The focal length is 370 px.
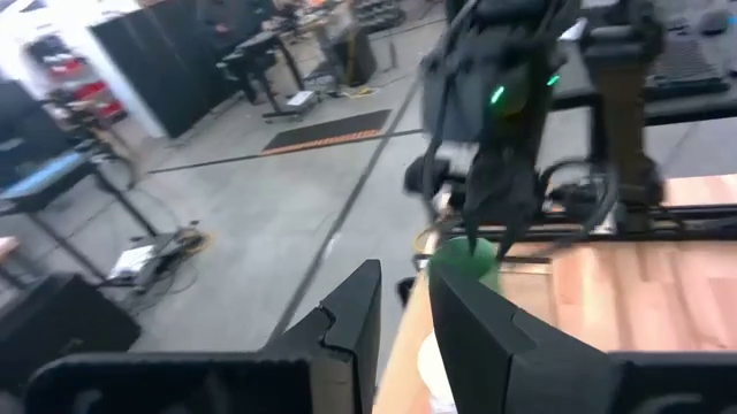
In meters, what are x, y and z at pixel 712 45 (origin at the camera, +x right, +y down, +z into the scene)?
(0.894, -0.435, 0.971)

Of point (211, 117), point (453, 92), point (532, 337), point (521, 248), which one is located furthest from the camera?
point (211, 117)

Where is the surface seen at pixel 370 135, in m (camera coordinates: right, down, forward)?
(-0.015, -0.722, 3.568)

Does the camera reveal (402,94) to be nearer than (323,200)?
No

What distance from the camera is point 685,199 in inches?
28.53

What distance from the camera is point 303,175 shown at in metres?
3.39

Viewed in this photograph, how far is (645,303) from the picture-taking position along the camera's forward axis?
1.989ft

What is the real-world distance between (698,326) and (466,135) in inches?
21.35

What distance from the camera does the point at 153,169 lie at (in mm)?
4951

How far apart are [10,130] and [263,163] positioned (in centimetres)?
197.4

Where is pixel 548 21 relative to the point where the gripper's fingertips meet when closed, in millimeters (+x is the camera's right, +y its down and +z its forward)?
(126, -165, 174)

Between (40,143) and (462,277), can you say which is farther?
(40,143)

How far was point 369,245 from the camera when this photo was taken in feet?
7.62

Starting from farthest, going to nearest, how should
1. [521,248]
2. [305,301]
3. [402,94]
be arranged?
[402,94], [305,301], [521,248]

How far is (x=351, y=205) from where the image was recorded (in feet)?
9.04

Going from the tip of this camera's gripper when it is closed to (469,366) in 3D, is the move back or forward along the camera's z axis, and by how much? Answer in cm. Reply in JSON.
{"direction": "back", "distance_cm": 3.7}

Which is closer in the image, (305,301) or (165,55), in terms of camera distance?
(305,301)

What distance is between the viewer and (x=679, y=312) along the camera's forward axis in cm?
57.7

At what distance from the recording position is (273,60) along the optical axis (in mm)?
4649

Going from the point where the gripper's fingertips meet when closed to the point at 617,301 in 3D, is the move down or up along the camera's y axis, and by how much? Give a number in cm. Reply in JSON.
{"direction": "down", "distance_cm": 13.5}

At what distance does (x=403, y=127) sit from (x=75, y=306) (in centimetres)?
274.9

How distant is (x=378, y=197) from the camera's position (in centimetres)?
272.7

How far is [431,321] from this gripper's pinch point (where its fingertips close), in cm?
46.8

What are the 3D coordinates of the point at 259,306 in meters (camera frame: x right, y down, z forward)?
(-0.673, 0.576, 2.234)

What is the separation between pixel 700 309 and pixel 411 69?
445.2 centimetres

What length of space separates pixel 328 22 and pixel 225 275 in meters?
3.51

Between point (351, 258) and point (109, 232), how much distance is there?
2.73 meters
